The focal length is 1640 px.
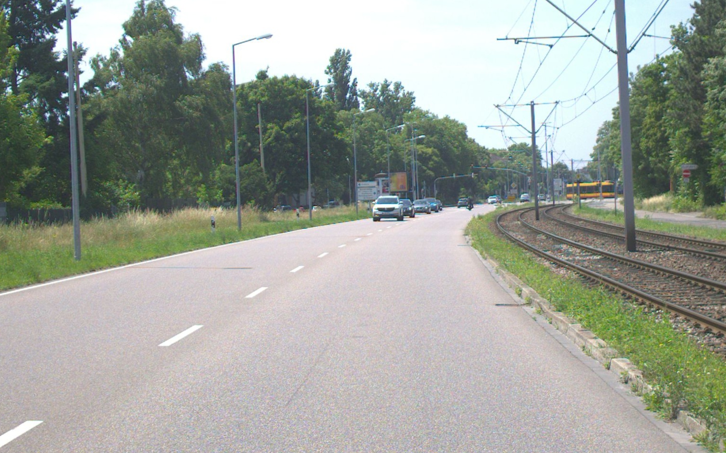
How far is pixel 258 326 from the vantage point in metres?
20.9

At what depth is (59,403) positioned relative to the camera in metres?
12.7

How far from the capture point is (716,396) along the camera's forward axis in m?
11.3

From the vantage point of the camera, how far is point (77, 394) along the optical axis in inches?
525

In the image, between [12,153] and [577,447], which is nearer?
[577,447]

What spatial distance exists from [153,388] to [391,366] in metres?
2.86

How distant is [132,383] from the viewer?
14113 mm

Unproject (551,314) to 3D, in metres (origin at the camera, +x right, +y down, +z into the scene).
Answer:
(2.65, 1.23, 23.11)

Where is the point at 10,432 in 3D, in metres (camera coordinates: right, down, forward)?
(-2.37, 1.38, 11.12)

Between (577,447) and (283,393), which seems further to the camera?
(283,393)

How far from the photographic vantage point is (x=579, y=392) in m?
13.6

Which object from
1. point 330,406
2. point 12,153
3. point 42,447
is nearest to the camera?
point 42,447

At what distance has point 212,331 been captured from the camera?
20.1 m

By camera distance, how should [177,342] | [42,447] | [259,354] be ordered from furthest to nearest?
[177,342]
[259,354]
[42,447]

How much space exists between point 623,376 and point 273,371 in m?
3.21

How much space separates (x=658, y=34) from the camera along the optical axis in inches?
1767

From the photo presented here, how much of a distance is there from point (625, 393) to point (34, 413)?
483 centimetres

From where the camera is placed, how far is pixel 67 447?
10.4m

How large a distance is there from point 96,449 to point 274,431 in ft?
4.68

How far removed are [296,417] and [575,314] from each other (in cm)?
1018

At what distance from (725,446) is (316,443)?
2.62m

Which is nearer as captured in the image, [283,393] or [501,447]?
[501,447]

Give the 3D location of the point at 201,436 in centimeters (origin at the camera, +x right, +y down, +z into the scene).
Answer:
(-106, 138, 1089)
